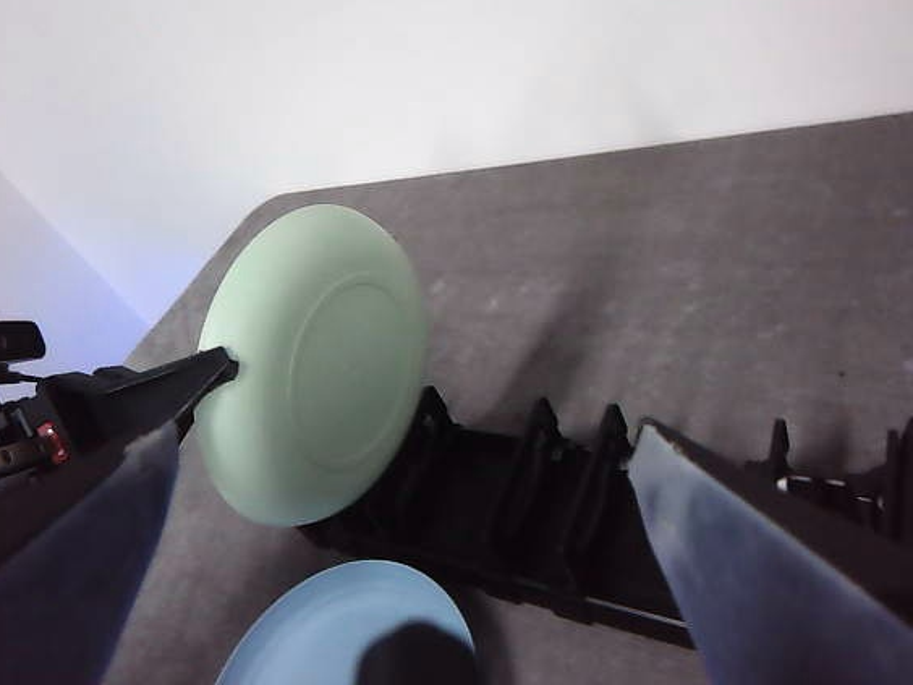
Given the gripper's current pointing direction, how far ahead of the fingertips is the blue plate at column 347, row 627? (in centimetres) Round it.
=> About 28 cm, forward only.
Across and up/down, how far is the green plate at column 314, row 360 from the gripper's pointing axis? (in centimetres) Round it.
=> Go 5 cm to the left and 12 cm down.
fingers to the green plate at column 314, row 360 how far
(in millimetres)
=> About 291 mm from the green plate at column 314, row 360.
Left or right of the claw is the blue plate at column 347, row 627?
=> The answer is left.
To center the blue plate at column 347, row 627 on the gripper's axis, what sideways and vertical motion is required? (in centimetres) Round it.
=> The alignment correction needed for the blue plate at column 347, row 627 in the gripper frame is 4 cm to the left and 34 cm down.
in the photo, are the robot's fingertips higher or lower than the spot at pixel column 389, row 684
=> The robot's fingertips are higher in the photo.
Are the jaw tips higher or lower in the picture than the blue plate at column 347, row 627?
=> The jaw tips are higher in the picture.
